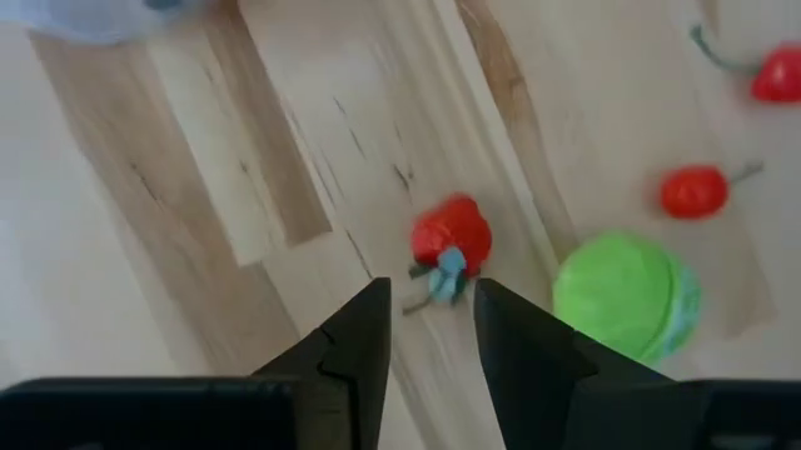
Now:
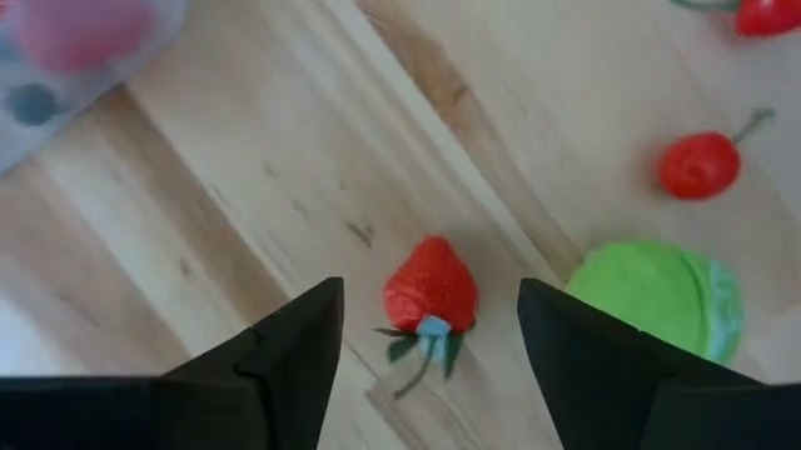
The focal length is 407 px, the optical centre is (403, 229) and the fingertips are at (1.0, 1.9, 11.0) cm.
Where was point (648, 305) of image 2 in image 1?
[628, 285]
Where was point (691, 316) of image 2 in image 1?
[659, 302]
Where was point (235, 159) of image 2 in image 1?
[313, 86]
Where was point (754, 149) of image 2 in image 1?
[740, 192]
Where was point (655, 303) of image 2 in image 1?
[634, 286]
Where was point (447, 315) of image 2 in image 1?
[465, 253]
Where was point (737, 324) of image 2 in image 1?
[693, 316]
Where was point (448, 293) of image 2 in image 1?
[469, 237]
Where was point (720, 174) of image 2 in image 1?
[708, 201]
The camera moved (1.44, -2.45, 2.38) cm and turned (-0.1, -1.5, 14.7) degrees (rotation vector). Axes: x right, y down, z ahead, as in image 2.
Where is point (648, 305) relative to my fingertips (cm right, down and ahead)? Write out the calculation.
In image 1: (628, 285)
Lens distortion: small
Without the rotation = (628, 285) rotated by (0.1, 1.5, -14.7) degrees = (649, 224)
Shift in y = 224 - 305 = -81 px
Pixels from centre = 224 - 229 = -5 px
Depth = (focal length * move down - pixels from centre * move ahead) / shift = (407 * (-2.45) - (-5) * 2.38) / (-81) = (-997.15 - (-11.9)) / (-81) = -985.25 / (-81) = 12.2 cm
Right of the camera = (x - centre x) * depth / focal length = (648 - 403) * 12.2 / 407 = 7.3 cm
Down from the camera = (y - centre y) * depth / focal length = (305 - 229) * 12.2 / 407 = 2.3 cm
Offset = (right, down, depth) - fingertips = (7.3, 2.3, 12.2) - (1.0, 1.9, 11.0) = (6.3, 0.4, 1.2) cm
Is that point where the fingertips would close? no
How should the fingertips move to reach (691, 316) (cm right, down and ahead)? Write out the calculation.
In image 1: (659, 302)
Lens distortion: small
Without the rotation = (659, 302) rotated by (0.1, 1.5, -14.7) degrees = (684, 233)
Shift in y = 233 - 316 = -83 px
Pixels from centre = 233 - 229 = 4 px
Depth = (focal length * move down - pixels from centre * move ahead) / shift = (407 * (-2.45) - 4 * 2.38) / (-83) = (-997.15 - 9.52) / (-83) = -1006.67 / (-83) = 12.1 cm
Right of the camera ≈ 8.7 cm
Down from the camera ≈ 2.7 cm
Offset = (right, down, depth) - fingertips = (8.7, 2.7, 12.1) - (1.0, 1.9, 11.0) = (7.7, 0.8, 1.1) cm
Is that point where the fingertips would close? no
